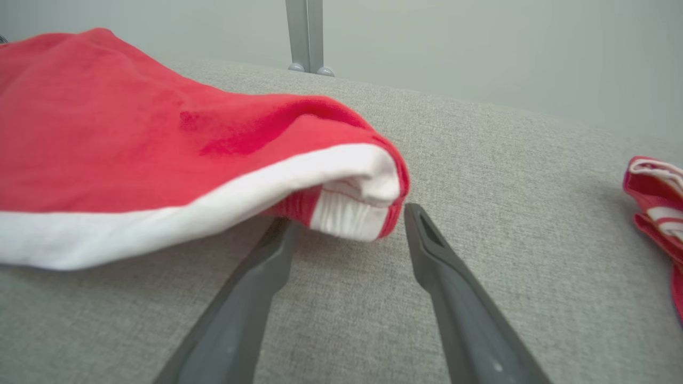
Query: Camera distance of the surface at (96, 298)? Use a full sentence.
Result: The surface at (96, 298) lies at roughly 10.5 cm from the camera.
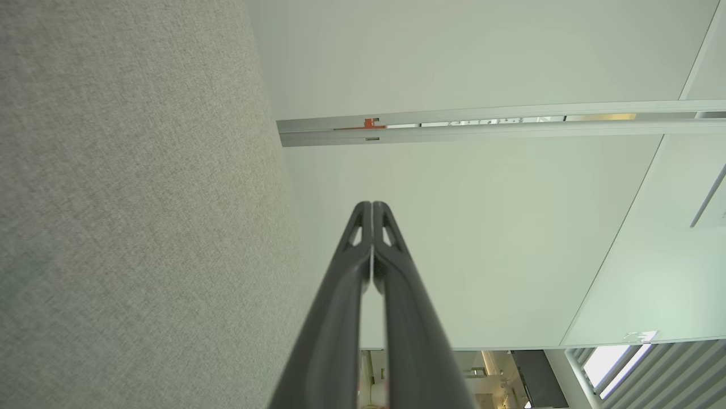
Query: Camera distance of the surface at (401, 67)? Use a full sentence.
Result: The surface at (401, 67) lies at roughly 62.0 cm from the camera.
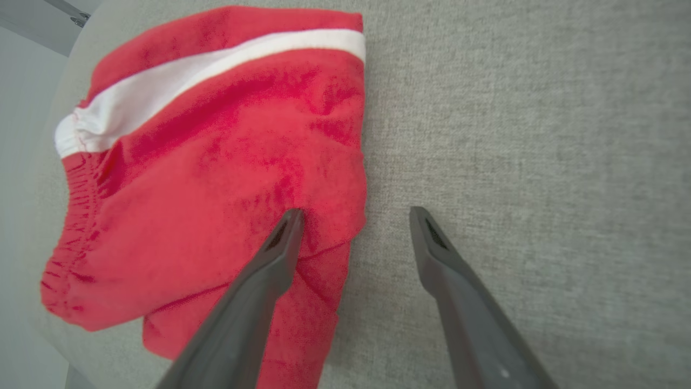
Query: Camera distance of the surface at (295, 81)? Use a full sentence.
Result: The surface at (295, 81) lies at roughly 11.4 cm from the camera.
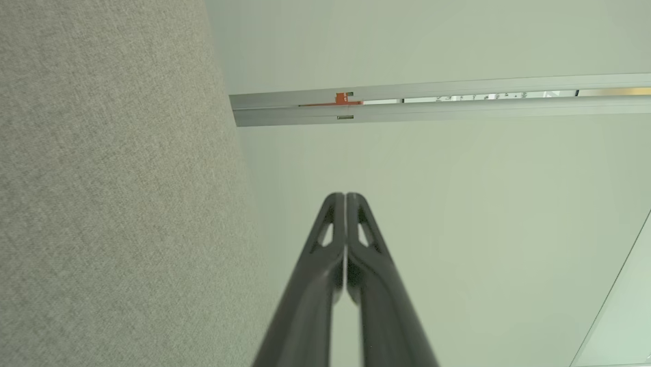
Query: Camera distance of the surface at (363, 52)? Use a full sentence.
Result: The surface at (363, 52) lies at roughly 56.4 cm from the camera.
